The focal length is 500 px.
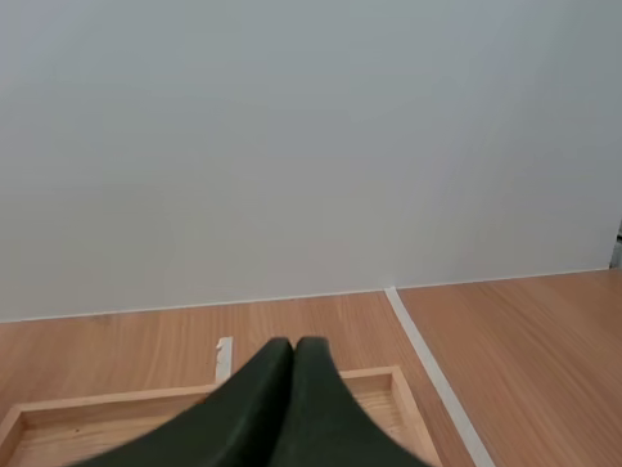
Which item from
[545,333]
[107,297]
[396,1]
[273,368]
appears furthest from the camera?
[107,297]

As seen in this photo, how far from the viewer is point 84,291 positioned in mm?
483

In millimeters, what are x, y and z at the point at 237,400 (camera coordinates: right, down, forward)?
(-12, 27, 82)

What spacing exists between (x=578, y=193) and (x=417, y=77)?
0.220 metres

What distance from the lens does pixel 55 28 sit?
1.251ft

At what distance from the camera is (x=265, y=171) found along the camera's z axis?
0.450 m

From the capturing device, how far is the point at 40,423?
339mm

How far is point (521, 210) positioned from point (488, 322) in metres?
0.123

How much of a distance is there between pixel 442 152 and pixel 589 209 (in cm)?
18.5

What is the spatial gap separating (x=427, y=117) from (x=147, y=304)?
0.319 metres

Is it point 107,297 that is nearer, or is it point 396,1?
point 396,1

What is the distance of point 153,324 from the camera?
46.2 centimetres

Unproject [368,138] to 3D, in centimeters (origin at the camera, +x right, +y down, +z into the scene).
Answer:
(5.2, -8.5, 44.3)

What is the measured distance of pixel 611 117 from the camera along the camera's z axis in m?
0.454

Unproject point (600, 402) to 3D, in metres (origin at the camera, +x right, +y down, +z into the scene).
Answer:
(0.218, 0.127, 0.358)

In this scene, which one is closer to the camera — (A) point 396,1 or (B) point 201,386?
(B) point 201,386

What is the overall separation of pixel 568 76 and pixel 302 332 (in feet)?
1.096

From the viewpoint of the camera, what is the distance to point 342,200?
47.0cm

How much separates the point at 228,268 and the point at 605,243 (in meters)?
0.409

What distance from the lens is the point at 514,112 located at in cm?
44.4

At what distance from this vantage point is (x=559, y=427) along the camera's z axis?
33.7 centimetres

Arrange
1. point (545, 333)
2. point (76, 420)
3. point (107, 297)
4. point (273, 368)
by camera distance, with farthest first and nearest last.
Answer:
point (107, 297) > point (545, 333) > point (76, 420) > point (273, 368)

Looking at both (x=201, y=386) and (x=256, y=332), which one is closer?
(x=201, y=386)
